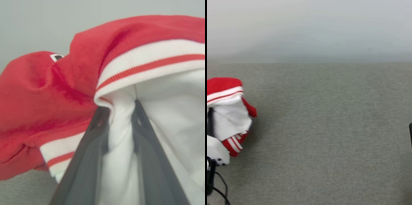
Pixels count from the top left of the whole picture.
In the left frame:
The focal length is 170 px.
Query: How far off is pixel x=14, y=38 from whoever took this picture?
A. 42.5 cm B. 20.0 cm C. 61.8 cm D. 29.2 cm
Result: C
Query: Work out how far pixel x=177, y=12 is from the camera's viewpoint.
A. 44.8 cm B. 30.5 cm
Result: A
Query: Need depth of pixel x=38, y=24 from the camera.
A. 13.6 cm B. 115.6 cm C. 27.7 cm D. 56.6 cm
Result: D
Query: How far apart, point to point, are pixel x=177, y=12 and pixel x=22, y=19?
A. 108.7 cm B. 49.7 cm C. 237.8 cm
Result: B
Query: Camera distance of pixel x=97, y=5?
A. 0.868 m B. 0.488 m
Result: B
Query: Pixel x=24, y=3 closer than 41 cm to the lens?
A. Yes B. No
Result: B
